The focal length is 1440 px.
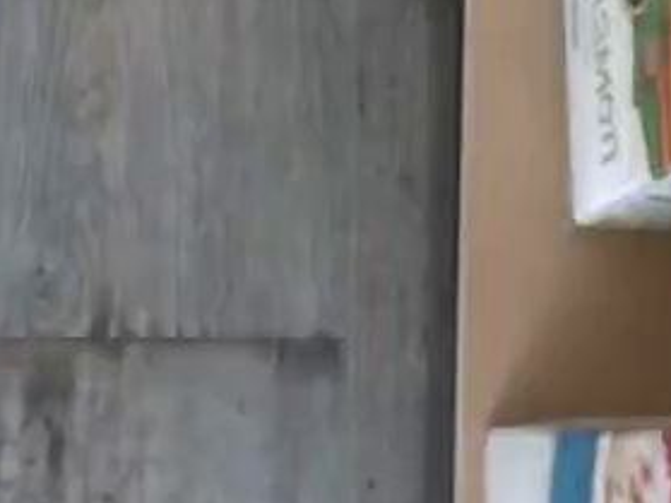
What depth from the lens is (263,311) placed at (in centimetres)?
47.5

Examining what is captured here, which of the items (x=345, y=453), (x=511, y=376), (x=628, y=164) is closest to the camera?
(x=628, y=164)

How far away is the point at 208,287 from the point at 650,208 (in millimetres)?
167

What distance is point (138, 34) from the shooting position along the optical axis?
0.486 metres

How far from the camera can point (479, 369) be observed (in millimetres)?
397

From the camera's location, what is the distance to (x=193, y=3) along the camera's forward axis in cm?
48.9

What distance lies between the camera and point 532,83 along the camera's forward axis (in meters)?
0.408

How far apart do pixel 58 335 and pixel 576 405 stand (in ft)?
0.568

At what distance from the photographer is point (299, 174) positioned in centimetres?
48.2

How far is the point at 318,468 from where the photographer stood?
46.9 cm

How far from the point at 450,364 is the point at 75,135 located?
146 mm

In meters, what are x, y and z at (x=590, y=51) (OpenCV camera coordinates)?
(0.065, -0.051, 0.369)

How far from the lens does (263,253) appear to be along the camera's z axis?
478 mm

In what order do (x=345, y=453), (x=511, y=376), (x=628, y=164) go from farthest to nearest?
1. (x=345, y=453)
2. (x=511, y=376)
3. (x=628, y=164)

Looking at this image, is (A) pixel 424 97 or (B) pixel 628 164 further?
(A) pixel 424 97

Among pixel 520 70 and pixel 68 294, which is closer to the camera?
pixel 520 70

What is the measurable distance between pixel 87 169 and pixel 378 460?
0.135m

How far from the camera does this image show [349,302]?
47.7cm

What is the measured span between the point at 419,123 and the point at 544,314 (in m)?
0.110

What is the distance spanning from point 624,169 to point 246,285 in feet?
0.546

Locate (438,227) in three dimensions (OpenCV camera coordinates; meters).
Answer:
(0.034, -0.008, 0.482)

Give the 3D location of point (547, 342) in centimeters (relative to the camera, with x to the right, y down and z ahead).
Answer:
(5.8, 2.5, 39.8)
